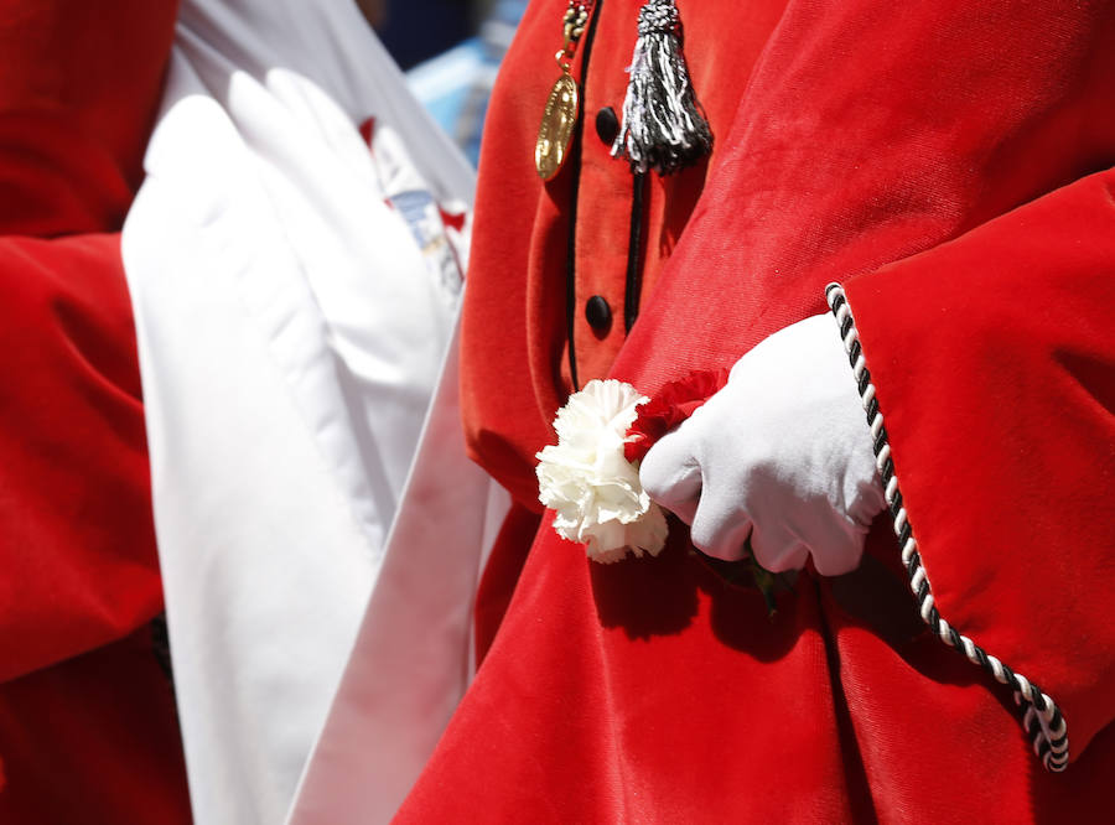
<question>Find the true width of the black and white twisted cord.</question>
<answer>around 7 millimeters</answer>
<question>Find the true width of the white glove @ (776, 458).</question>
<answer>around 96 millimeters</answer>
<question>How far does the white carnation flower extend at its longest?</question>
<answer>around 70 millimeters</answer>
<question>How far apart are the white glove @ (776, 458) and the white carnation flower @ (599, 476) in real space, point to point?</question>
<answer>around 86 millimeters</answer>
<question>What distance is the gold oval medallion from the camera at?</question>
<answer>around 863 millimeters</answer>
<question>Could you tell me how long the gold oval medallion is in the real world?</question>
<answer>around 51 millimeters</answer>
